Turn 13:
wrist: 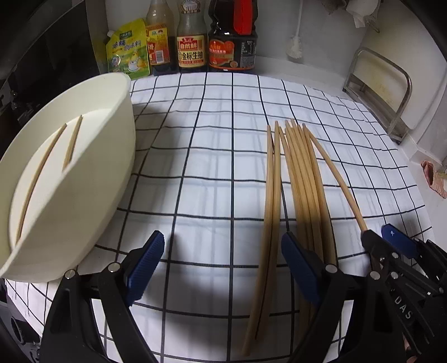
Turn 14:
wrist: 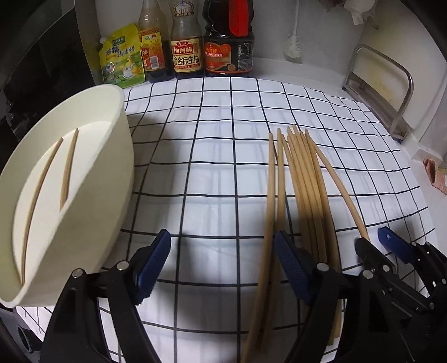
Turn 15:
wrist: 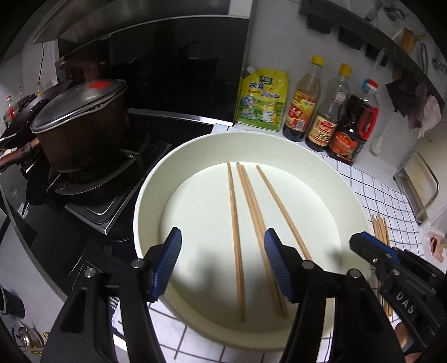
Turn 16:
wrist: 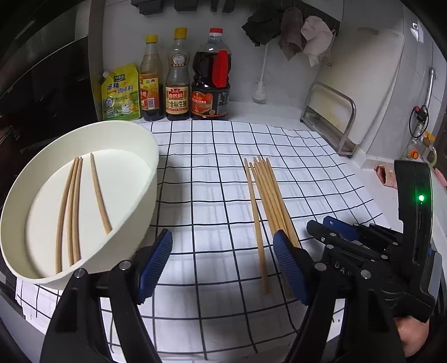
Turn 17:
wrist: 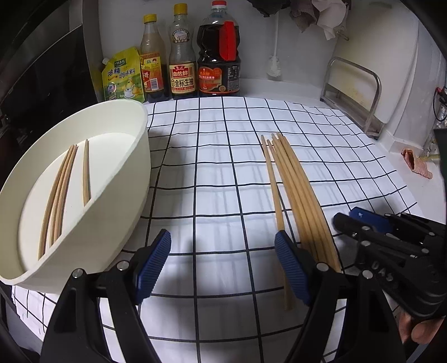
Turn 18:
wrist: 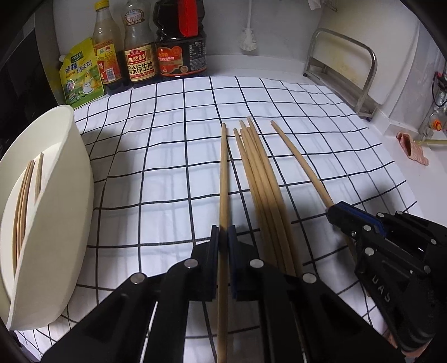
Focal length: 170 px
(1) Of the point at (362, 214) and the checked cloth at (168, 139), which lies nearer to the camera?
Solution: The point at (362, 214) is closer.
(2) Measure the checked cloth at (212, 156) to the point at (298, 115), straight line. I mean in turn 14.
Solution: It's about 160 mm.
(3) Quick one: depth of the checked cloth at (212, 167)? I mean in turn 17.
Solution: I'd estimate 216 mm.
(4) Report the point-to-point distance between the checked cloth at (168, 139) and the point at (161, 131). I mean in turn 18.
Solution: Roughly 22 mm.
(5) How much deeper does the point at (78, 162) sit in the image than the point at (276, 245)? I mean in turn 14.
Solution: Approximately 52 mm.
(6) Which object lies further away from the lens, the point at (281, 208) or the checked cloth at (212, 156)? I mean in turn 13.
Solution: The checked cloth at (212, 156), it's more distant.
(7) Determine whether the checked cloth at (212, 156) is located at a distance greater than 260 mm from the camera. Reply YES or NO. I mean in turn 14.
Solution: NO
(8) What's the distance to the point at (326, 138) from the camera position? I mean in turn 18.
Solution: I'd say 208 mm.
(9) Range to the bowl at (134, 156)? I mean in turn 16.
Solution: Maybe 266 mm.
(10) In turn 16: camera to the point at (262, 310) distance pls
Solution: 146 mm, roughly.
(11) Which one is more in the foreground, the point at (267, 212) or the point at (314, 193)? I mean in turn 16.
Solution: That would be the point at (267, 212).
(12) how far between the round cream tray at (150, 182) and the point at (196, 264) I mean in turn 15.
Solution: It's about 106 mm.
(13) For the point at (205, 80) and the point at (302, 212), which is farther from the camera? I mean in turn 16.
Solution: The point at (205, 80) is farther.
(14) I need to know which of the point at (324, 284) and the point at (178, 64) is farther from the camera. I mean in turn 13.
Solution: The farther one is the point at (178, 64).
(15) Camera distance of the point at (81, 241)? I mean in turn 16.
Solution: Estimated at 148 mm.
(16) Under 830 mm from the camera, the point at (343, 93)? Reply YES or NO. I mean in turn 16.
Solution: YES
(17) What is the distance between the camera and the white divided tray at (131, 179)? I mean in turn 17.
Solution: Around 116 mm.
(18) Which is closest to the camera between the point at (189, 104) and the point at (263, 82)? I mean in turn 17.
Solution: It's the point at (189, 104).
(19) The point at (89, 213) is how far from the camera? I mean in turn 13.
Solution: That's 90 mm.
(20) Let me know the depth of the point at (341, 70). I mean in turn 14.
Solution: Roughly 308 mm from the viewpoint.
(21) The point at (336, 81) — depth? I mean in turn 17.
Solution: Maybe 351 mm.
